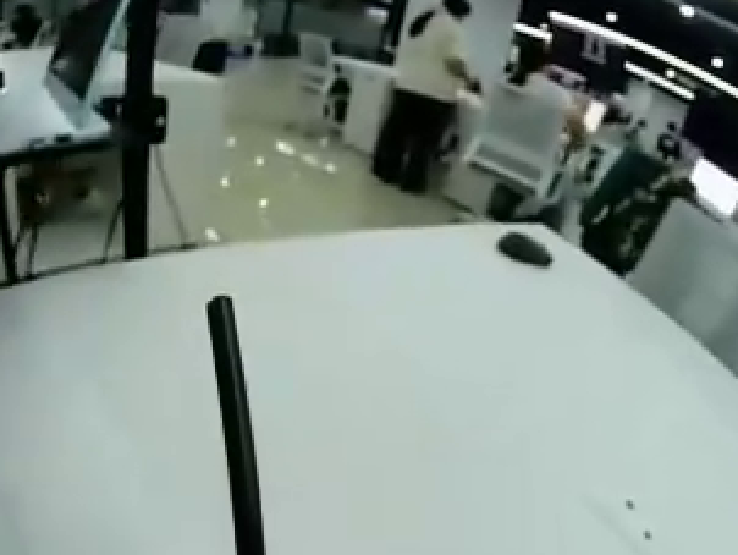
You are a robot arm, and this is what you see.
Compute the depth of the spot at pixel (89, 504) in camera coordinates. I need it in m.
approx. 0.250 m
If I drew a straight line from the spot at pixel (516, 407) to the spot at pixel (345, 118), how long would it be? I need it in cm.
approx. 387.4 cm
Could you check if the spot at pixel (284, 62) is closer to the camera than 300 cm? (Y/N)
N
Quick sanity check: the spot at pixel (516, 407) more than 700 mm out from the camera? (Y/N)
N
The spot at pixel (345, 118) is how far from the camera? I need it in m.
approx. 4.068 m
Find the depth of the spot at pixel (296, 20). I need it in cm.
approx. 532.7 cm
